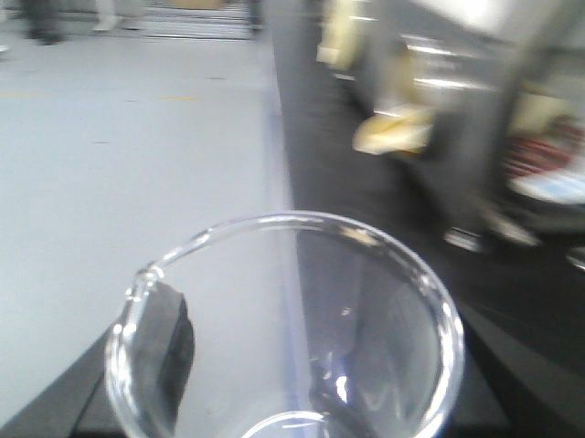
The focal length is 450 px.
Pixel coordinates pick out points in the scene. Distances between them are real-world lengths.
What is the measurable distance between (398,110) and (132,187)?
5.474 feet

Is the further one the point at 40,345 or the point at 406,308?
the point at 40,345

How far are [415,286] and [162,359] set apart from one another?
0.06 meters

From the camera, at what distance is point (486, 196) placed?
494mm

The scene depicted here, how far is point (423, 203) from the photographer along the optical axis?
60.1 cm

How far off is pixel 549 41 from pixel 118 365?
1.258 feet

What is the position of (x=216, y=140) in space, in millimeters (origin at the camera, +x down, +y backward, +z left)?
(-354, -2513, 419)

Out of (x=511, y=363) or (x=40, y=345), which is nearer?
(x=511, y=363)

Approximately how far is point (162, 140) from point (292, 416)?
8.053ft

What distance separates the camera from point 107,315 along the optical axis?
1.38 m

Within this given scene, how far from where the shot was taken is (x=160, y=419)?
8.6cm

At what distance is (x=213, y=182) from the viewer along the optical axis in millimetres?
2124

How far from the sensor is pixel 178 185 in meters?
2.08

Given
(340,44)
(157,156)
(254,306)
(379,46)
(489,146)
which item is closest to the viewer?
(254,306)

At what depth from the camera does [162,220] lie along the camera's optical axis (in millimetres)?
1844

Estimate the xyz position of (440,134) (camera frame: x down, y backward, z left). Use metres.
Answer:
(-0.079, -0.520, -0.171)

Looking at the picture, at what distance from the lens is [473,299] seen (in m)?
0.45

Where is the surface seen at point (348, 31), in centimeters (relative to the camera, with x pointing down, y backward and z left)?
(-27.4, -72.0, -9.1)

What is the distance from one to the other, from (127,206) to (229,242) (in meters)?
1.90

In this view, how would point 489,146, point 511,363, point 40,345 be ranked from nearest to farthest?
point 511,363
point 489,146
point 40,345

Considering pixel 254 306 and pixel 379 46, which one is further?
pixel 379 46

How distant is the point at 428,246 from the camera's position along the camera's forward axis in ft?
1.71

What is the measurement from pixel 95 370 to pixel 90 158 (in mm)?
2346
